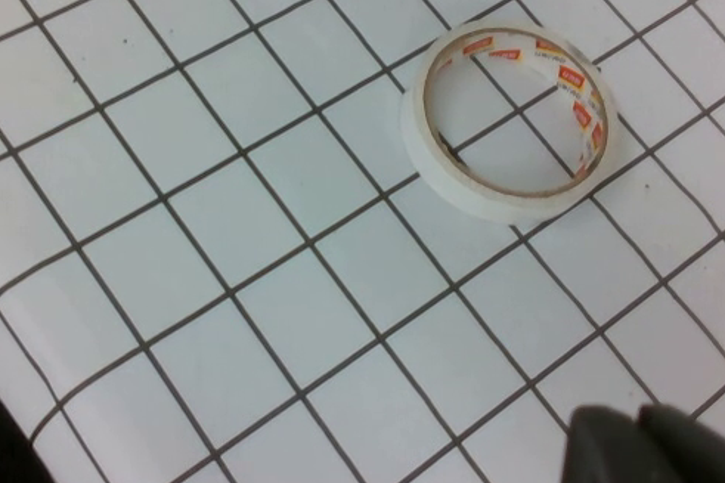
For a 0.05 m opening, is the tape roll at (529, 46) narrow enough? No
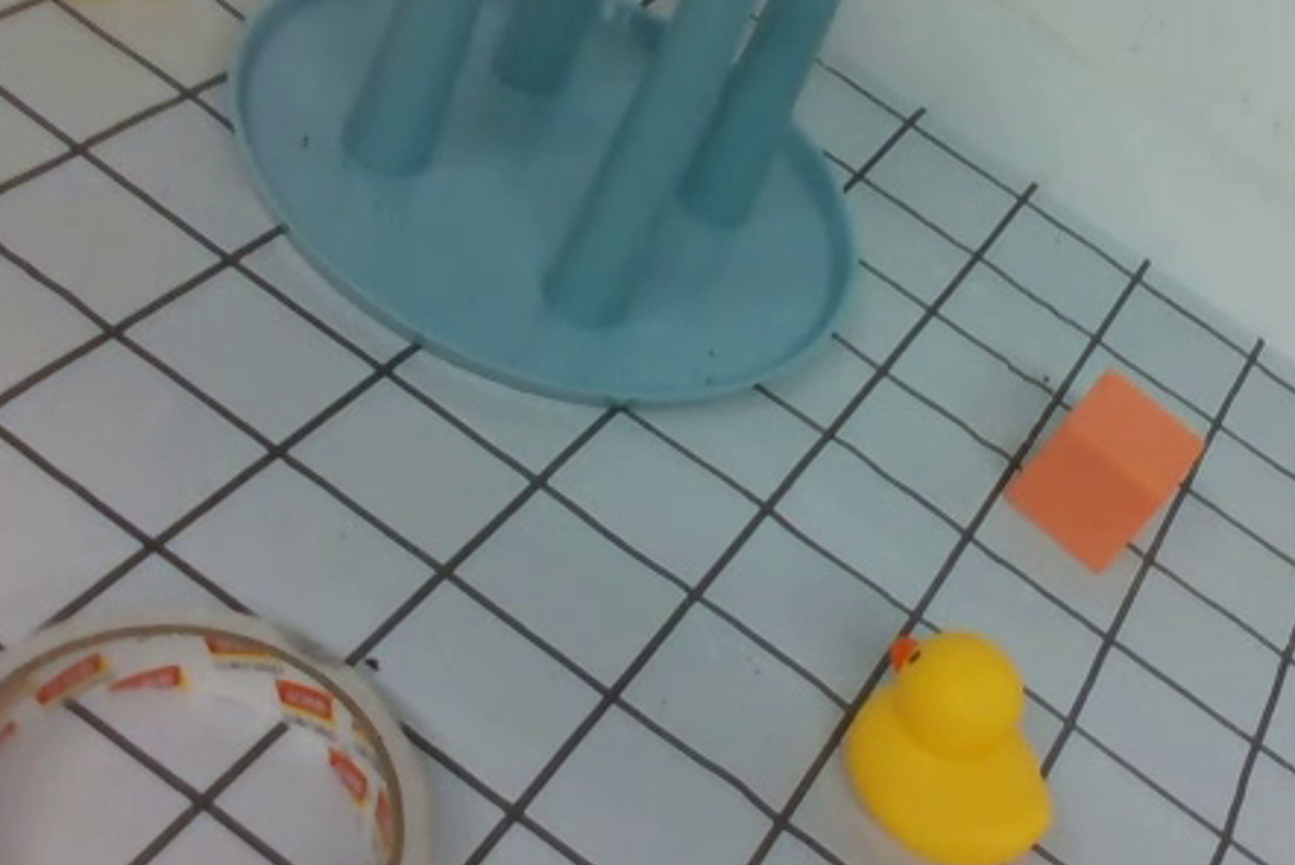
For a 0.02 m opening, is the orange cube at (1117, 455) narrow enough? No
